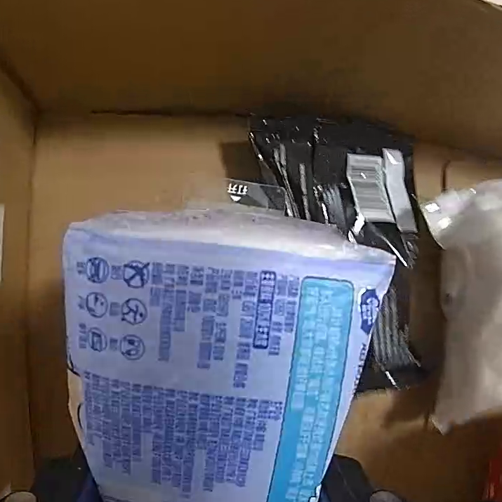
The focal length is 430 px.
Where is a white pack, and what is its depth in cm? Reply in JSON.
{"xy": [220, 331], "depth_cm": 7.3}
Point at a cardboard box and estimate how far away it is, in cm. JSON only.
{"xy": [115, 61], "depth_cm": 13.4}
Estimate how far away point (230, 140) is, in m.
0.175
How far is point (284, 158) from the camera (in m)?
0.170
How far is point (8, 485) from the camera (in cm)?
15.3
